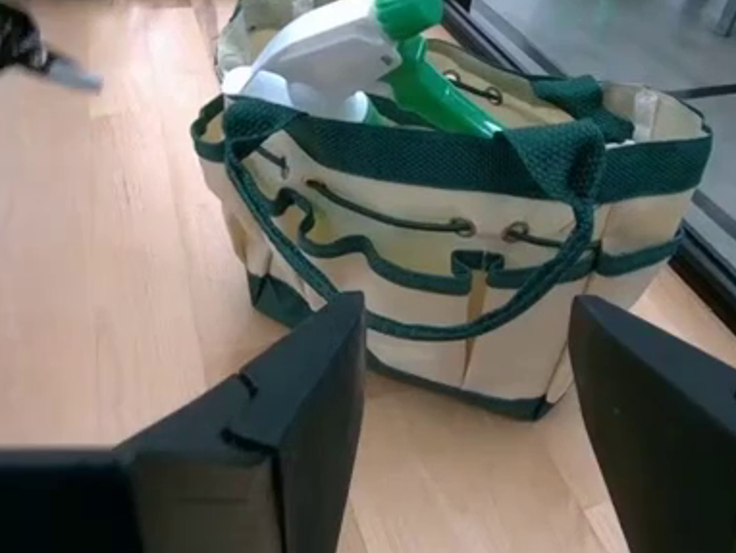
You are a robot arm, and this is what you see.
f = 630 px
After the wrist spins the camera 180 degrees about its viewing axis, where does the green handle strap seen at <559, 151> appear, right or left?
left
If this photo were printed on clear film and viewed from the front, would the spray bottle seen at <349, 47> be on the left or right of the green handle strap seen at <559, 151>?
left
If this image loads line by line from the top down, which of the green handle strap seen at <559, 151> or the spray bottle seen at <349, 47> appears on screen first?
the spray bottle
